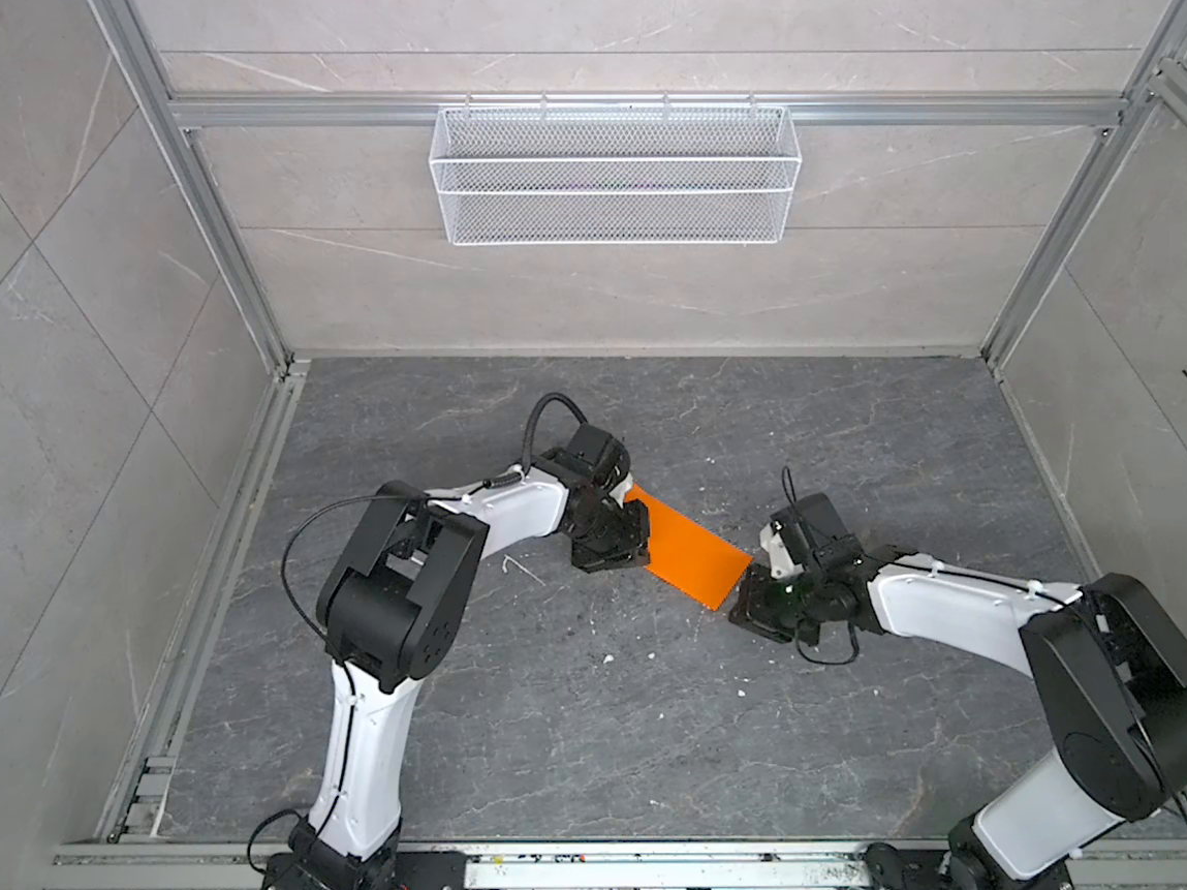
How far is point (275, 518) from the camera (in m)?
1.038
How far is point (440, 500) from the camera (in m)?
0.601
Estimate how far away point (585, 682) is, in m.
0.888
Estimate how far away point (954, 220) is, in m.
1.092
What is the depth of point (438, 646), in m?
0.576
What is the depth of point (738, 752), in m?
0.839
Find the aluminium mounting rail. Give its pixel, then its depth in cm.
(128, 889), 76.3 cm
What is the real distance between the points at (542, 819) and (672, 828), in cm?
13.6
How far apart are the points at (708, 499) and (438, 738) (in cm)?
46.3
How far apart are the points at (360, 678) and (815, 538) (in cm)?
44.3
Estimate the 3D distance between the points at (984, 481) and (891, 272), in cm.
33.9
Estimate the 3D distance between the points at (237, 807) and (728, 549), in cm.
64.4
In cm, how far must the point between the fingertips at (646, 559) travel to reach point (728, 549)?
11.4
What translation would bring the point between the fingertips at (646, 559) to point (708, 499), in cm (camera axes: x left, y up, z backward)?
-9.0, 7.2, -6.4
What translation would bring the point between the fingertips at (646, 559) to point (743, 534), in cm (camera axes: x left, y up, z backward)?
-13.3, 2.8, -2.7
